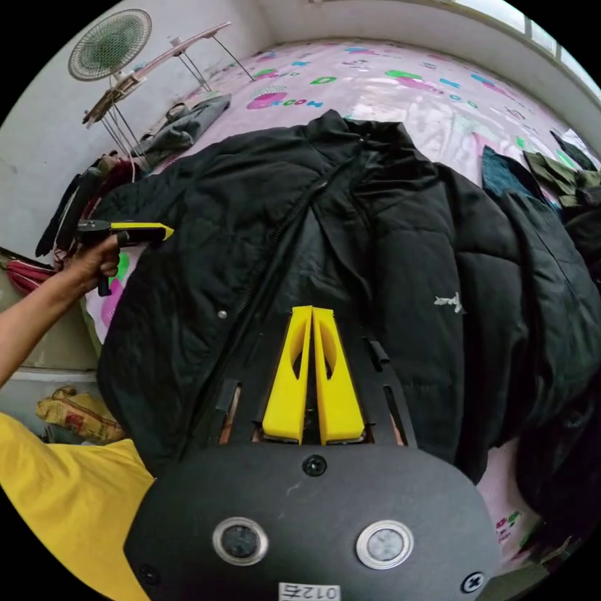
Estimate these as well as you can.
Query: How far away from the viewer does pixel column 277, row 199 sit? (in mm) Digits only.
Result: 326
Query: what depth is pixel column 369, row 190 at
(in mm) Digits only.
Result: 288
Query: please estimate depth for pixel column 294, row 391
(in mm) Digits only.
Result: 69
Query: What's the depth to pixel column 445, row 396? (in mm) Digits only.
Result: 157
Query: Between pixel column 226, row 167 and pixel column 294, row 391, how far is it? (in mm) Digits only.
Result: 470
